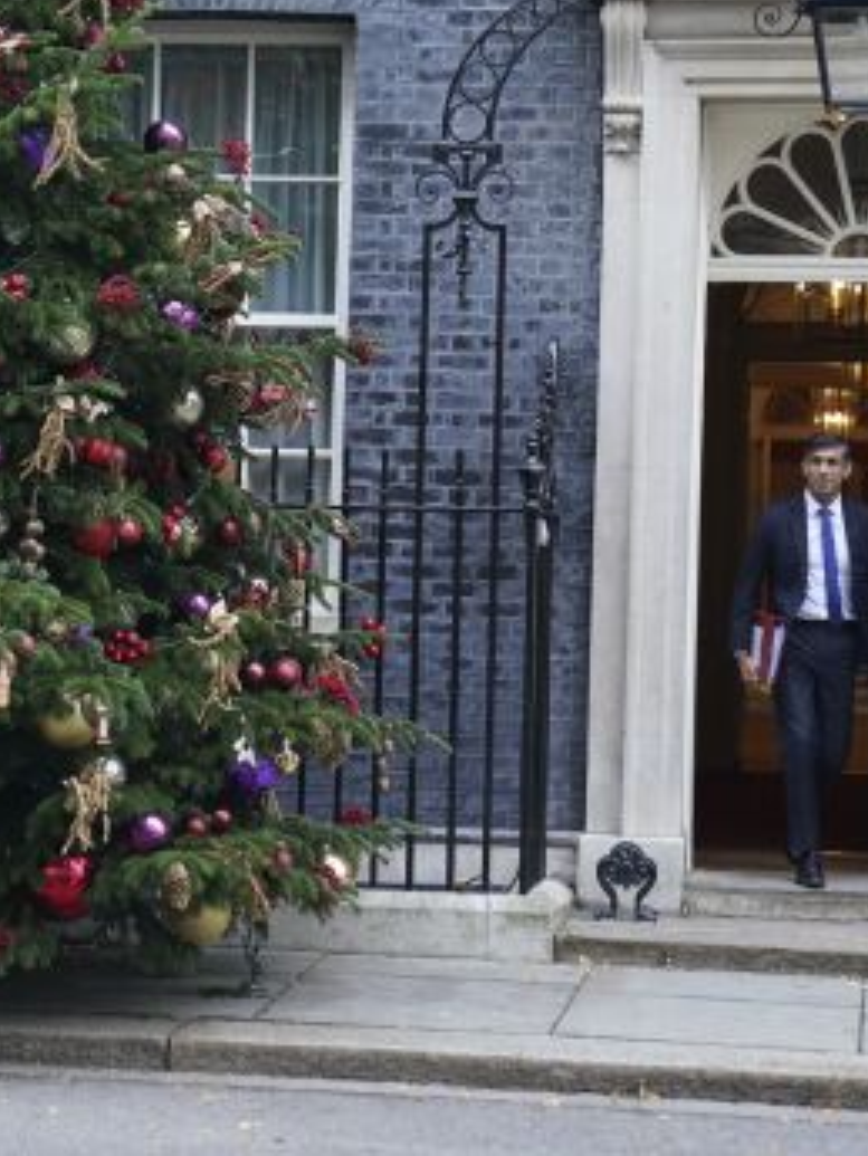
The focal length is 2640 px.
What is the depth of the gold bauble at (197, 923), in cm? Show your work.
Edges: (169, 923), (232, 923)
Physical span ≈ 20.3 cm
Span in pixels = 232 - 169 = 63 px
Depth = focal length · physical span / span in pixels = 2640 · 20.3 / 63 = 850.7 cm
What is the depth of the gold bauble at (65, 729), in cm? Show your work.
Edges: (39, 729), (96, 729)
Physical span ≈ 17.4 cm
Span in pixels = 96 - 39 = 57 px
Depth = focal length · physical span / span in pixels = 2640 · 17.4 / 57 = 805.9 cm
